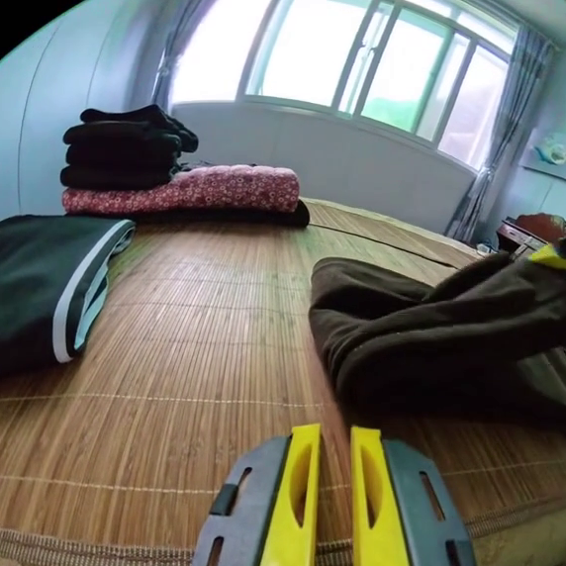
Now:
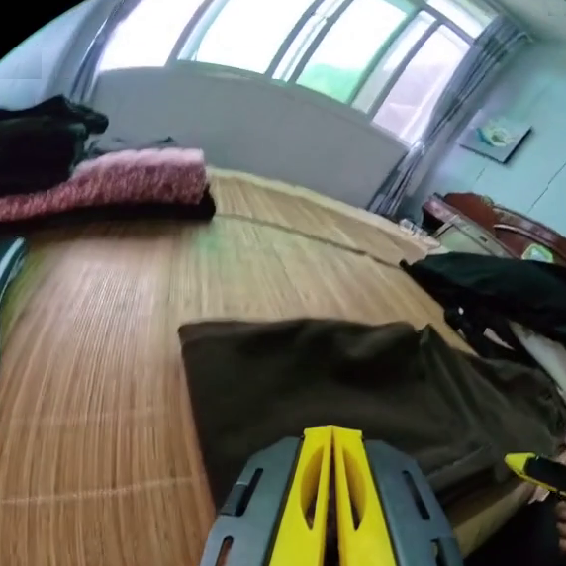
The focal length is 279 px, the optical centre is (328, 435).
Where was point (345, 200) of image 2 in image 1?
[423, 226]
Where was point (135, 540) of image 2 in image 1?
[232, 449]
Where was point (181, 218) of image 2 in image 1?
[278, 224]
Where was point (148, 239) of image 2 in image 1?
[251, 237]
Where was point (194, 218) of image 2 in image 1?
[290, 225]
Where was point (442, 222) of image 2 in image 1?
[518, 244]
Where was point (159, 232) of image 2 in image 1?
[259, 232]
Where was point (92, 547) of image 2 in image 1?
[179, 449]
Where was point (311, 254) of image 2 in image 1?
[402, 260]
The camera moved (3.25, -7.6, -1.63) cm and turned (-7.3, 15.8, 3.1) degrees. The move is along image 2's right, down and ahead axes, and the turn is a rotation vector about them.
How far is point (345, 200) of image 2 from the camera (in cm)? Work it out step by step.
Match in image 1: (423, 226)
Lens distortion: too large to triangulate
Depth by eye ≈ 175.1 cm
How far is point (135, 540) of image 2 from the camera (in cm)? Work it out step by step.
Match in image 1: (232, 449)
Lens distortion: too large to triangulate
Depth by eye ≈ 15.0 cm
